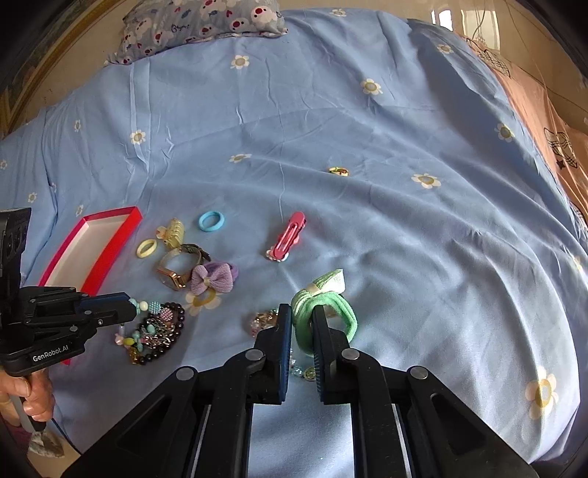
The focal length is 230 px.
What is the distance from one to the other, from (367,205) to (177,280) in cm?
22.2

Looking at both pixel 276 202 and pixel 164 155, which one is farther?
pixel 164 155

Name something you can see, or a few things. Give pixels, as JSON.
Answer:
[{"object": "pillow", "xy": [206, 21]}, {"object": "green hair tie", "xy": [331, 304]}]

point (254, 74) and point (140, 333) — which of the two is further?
point (254, 74)

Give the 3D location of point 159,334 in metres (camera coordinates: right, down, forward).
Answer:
(-0.127, 0.075, 0.168)

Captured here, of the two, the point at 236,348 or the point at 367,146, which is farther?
the point at 367,146

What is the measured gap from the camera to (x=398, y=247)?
0.204 meters

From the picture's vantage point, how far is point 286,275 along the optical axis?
204mm

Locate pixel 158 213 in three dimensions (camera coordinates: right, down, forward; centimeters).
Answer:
(-24.9, -6.9, 34.3)

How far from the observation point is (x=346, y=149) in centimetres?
37.3

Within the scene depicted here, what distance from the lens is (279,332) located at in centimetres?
9.6

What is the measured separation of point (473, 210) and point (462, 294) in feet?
0.445

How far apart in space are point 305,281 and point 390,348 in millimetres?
92

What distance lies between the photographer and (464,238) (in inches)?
7.45

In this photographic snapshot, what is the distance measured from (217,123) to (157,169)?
7.39 inches

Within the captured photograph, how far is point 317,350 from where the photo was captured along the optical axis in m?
0.088

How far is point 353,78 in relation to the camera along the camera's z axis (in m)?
0.389

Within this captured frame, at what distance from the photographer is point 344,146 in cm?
38.2
